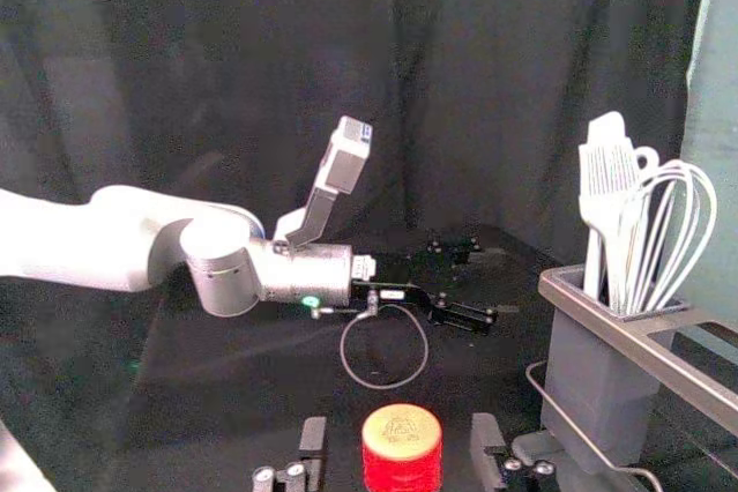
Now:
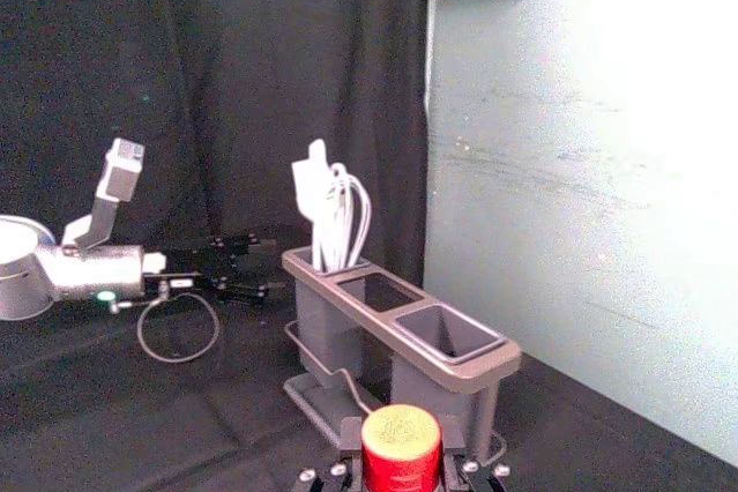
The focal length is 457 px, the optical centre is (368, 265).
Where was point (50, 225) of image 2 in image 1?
[260, 218]
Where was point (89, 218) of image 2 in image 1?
[303, 212]
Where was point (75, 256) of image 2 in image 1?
[284, 255]
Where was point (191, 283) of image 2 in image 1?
[402, 295]
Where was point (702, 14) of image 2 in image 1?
out of view
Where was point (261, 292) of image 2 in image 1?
[489, 317]
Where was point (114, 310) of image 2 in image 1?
[315, 314]
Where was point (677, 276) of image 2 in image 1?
out of view
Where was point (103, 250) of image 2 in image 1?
[313, 248]
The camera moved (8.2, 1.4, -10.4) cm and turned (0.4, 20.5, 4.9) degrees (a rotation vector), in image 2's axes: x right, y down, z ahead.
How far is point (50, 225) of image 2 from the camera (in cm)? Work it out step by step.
In image 1: (260, 218)
Lens distortion: small
Without the rotation = (260, 218) rotated by (-0.4, -20.5, -4.9) degrees = (58, 232)
Parallax in x = 58 - 50 = 8 px, too small to triangulate
Depth ~ 80.9 cm
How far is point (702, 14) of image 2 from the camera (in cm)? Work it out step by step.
In image 1: out of view, so can't triangulate
Depth ~ 58.6 cm
